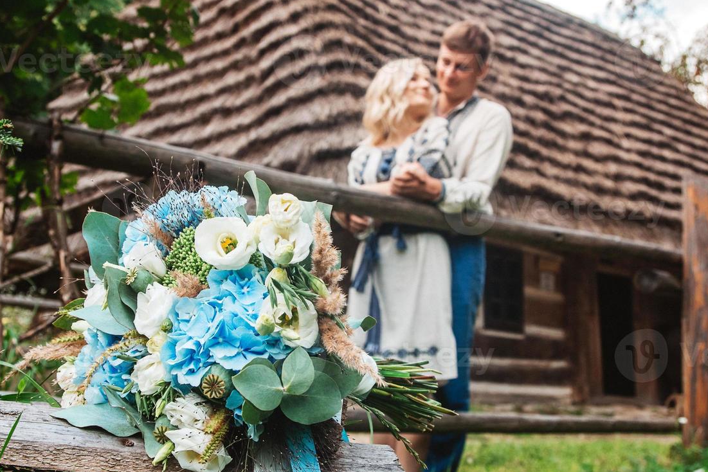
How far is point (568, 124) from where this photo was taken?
20.2ft

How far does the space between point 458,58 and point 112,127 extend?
1.41 m

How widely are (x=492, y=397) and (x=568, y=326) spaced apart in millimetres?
1323

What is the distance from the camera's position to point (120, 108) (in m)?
2.65

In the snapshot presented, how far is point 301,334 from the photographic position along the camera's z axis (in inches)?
40.2

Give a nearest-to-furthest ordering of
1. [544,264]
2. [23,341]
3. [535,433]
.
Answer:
[23,341] < [535,433] < [544,264]

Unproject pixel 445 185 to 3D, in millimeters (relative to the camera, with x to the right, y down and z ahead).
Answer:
(369, -203, 2791)

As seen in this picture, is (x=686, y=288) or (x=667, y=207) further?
(x=667, y=207)

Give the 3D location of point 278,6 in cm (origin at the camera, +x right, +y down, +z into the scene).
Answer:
(-50, -153, 459)

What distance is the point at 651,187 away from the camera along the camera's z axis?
6.23 m

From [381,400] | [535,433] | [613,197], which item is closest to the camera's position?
[381,400]

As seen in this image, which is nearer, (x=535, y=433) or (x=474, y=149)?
(x=474, y=149)

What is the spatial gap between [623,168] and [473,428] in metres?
3.80

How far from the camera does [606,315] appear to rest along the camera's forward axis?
9429 millimetres

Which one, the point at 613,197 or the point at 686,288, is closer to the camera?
the point at 686,288

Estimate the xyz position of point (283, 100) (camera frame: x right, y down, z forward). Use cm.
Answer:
(-42, -81, 413)

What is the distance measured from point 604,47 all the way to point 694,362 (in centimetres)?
477

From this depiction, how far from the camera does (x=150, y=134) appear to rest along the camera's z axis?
191 inches

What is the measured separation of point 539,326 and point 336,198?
182 inches

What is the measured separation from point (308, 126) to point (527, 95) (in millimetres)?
2784

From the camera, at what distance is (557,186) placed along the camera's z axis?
5403mm

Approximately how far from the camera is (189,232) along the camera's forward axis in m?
1.14

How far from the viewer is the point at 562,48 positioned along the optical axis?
716cm
